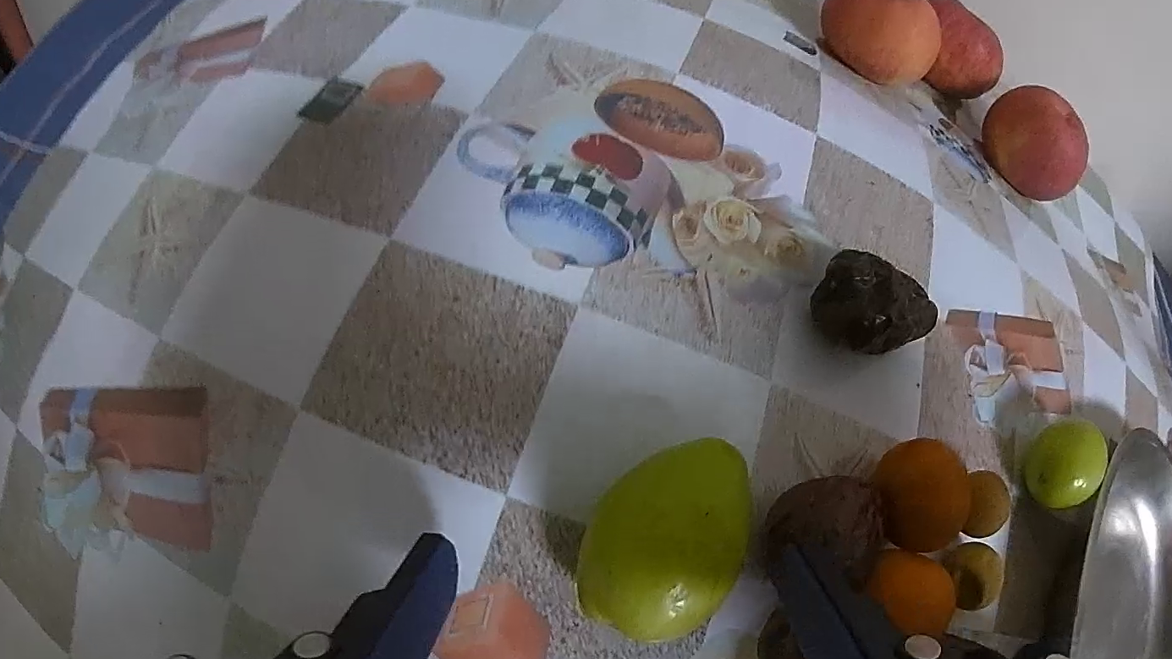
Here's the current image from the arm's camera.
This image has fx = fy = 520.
Question: What depth does the camera see the big green mango at?
Answer: 4.3 inches.

Question: Can you estimate how wide the big green mango actually is?
Answer: 1.5 inches.

